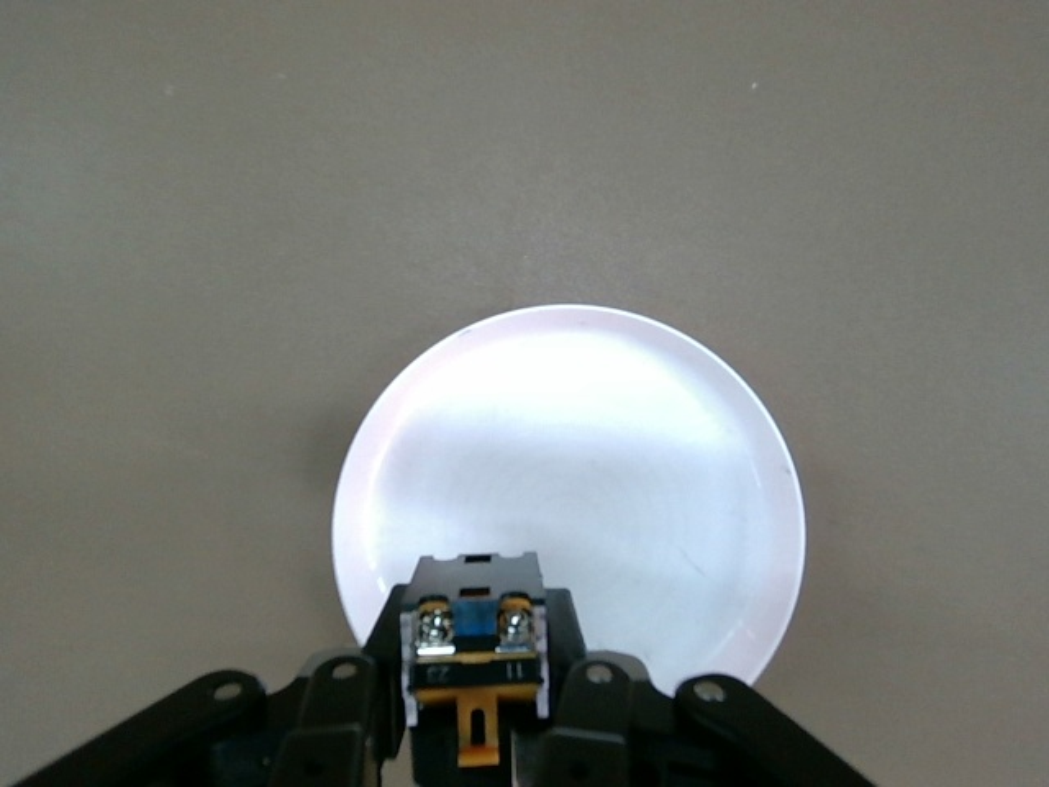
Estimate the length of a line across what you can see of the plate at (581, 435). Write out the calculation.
Physical span ≈ 18.3 cm
Opposite edges: (350, 451), (804, 527)
Span in the image = √((804 - 350)² + (527 - 451)²) = 460 px
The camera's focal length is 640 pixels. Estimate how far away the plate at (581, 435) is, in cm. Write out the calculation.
Depth = focal length × physical span / span in the image = 640 × 18.3 / 460 = 25.5 cm
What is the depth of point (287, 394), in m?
0.271
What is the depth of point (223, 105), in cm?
26.6
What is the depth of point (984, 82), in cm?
25.4
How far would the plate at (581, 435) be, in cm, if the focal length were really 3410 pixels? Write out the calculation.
Depth = focal length × physical span / span in the image = 3410 × 18.3 / 460 = 135.7 cm
